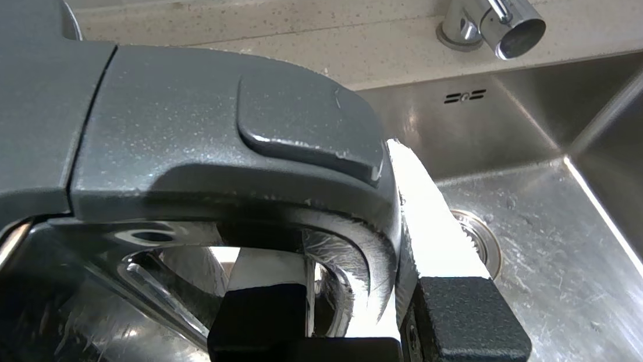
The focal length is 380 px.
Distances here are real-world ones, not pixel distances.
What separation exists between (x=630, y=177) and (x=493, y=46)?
0.341 meters

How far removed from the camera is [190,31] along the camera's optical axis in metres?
0.374

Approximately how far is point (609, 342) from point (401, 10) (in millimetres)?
476

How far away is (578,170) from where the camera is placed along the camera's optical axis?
592 mm

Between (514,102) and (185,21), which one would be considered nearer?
(185,21)

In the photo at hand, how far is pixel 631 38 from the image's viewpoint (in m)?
0.428

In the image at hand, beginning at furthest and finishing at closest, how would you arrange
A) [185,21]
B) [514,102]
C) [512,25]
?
[514,102]
[185,21]
[512,25]

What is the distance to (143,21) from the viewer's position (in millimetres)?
363

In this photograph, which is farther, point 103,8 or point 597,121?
point 597,121

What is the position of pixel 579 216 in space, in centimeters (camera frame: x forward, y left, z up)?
(55.9, -38.0, -5.2)

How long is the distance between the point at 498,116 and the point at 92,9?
470 millimetres

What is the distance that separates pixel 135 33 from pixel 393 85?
10.38 inches

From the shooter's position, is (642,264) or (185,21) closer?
(185,21)

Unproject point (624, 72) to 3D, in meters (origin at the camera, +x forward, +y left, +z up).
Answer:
(0.459, -0.368, 0.132)

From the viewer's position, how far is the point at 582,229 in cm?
54.8

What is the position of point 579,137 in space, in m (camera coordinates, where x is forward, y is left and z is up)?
(0.569, -0.388, 0.065)

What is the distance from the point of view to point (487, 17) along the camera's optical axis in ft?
1.095

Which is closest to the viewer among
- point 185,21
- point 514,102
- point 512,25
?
point 512,25

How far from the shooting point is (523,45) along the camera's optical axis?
337 mm

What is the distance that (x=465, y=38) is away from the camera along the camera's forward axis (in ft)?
1.289

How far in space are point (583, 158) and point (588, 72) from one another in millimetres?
190

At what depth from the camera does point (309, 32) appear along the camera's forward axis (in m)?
0.401
